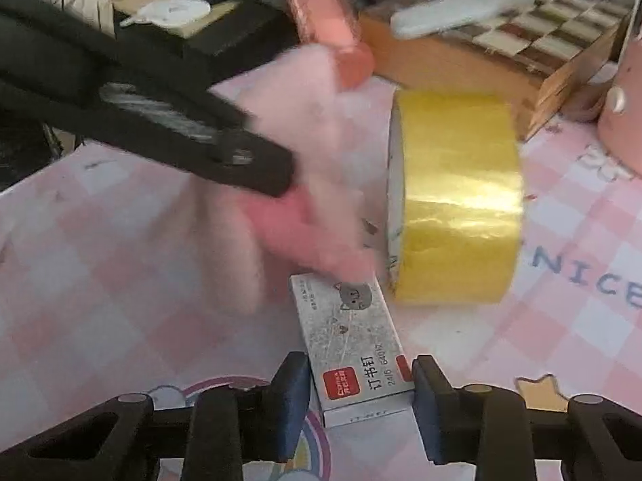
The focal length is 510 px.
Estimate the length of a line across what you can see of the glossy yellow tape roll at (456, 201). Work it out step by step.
Actual size ≈ 8.3 cm
Edges: (454, 305), (457, 93)
Size in pixels = √((457 - 454)² + (305 - 93)²) = 212 px
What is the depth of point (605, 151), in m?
0.31
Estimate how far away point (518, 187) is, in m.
0.17
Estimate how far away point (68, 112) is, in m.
0.08
